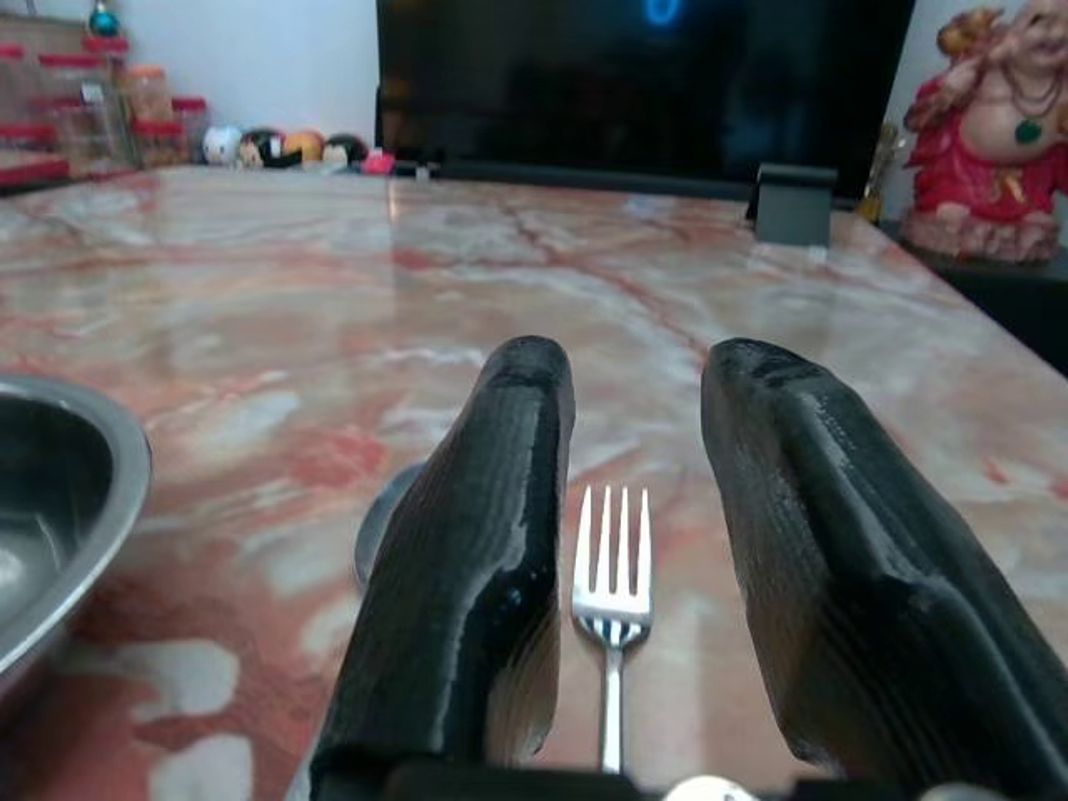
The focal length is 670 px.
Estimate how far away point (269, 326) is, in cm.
37.5
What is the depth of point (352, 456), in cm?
26.0
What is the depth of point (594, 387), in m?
0.319
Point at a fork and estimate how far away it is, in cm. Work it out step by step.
Position in the image: (613, 616)
Edge pixels: (579, 629), (649, 629)
Apparent size = 649 - 579 = 70 px
True size ≈ 1.9 cm
Distance = focal length × true size / apparent size = 670 × 1.9 / 70 = 18.2 cm
